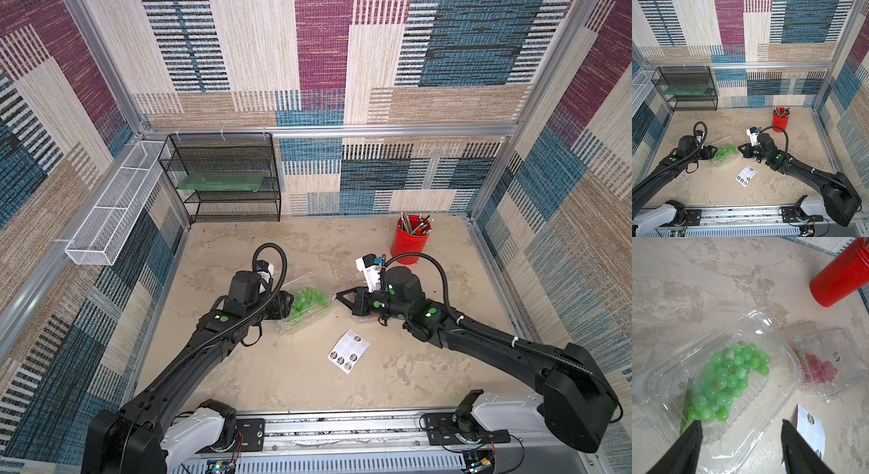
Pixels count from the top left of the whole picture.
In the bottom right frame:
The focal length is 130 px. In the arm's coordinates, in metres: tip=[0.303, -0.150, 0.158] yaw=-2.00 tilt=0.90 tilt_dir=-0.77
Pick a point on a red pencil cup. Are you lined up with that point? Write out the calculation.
Red pencil cup: at (843, 278)
Spot straight below the gripper: (714, 416)
Error right in the picture: about 0.315 m
Error up in the picture: about 0.310 m
Picture right, in the arm's axes = (cos(yaw), sin(yaw)) = (cos(-2.00), sin(-2.00)) = (-0.416, -0.909)
Picture up, in the arm's axes = (-sin(yaw), cos(yaw)) = (0.909, -0.416)
Move = error right * picture right + error up * picture up = 0.315 * (-0.416, -0.909) + 0.310 * (0.909, -0.416) = (0.151, -0.415) m
New position = tip + move = (0.303, -0.150) + (0.151, -0.415) = (0.454, -0.565) m
Distance to move = sqrt(0.151^2 + (-0.415)^2) = 0.442 m
Lined up (within 0.02 m)? 0.442 >= 0.02, so no
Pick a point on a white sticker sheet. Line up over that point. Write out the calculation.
White sticker sheet: at (810, 428)
Spot straight below the gripper: (714, 416)
Error right in the picture: about 0.216 m
Error up in the picture: about -0.031 m
Picture right, in the arm's axes = (cos(yaw), sin(yaw)) = (cos(-2.00), sin(-2.00)) = (-0.416, -0.909)
Picture up, in the arm's axes = (-sin(yaw), cos(yaw)) = (0.909, -0.416)
Move = error right * picture right + error up * picture up = 0.216 * (-0.416, -0.909) + (-0.031) * (0.909, -0.416) = (-0.118, -0.183) m
New position = tip + move = (0.303, -0.150) + (-0.118, -0.183) = (0.185, -0.333) m
Distance to move = sqrt((-0.118)^2 + (-0.183)^2) = 0.218 m
Lined up to begin with (within 0.02 m)? 0.218 >= 0.02, so no
